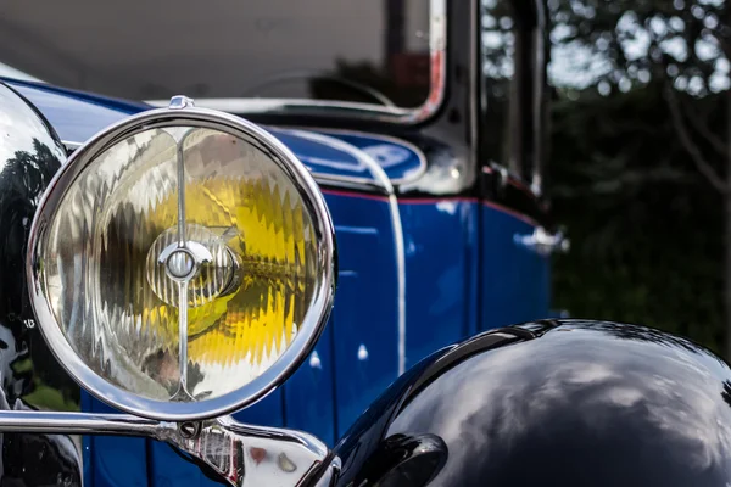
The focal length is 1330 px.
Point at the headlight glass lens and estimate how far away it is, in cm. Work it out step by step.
Pixel: (180, 263)
Edges: (66, 336), (295, 190)
Size in the image = sqrt((295 - 66)**2 + (336 - 190)**2) = 272 px
Real size ~ 21.6 cm
Distance from the camera = focal length * real size / size in the image = 1330 * 21.6 / 272 = 105.6 cm
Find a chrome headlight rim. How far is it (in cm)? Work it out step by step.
Pixel: (303, 329)
Edges: (165, 419), (206, 110)
Size in the image = sqrt((206 - 165)**2 + (419 - 110)**2) = 312 px
Real size ~ 24.3 cm
Distance from the camera = focal length * real size / size in the image = 1330 * 24.3 / 312 = 103.6 cm
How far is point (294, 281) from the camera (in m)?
1.050
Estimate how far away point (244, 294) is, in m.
1.059
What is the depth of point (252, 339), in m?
1.055
